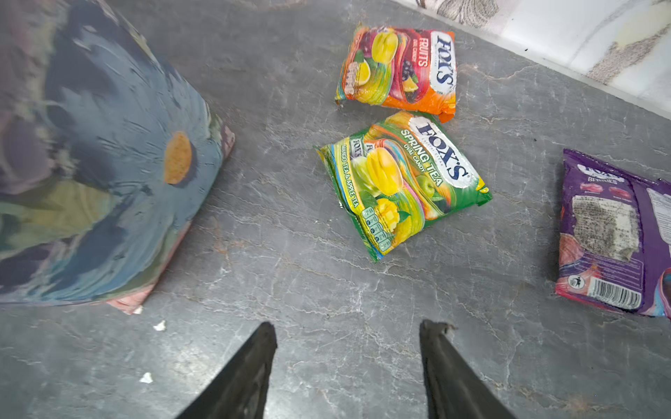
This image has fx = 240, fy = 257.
What planar nudge makes the fingers point straight at the glossy green-yellow snack packet @ [404, 178]? Roughly is fine.
6 cm right; 0 cm up

For alignment with the purple packet @ [616, 205], what lateral step should the arm take? Roughly is fine.
27 cm right

How much more must the gripper move forward for its fingers to be level with the purple packet @ [616, 205]? Roughly is fine.
15 cm

Depth estimate for the glossy green-yellow snack packet @ [404, 178], please. Roughly is fine.
24 cm

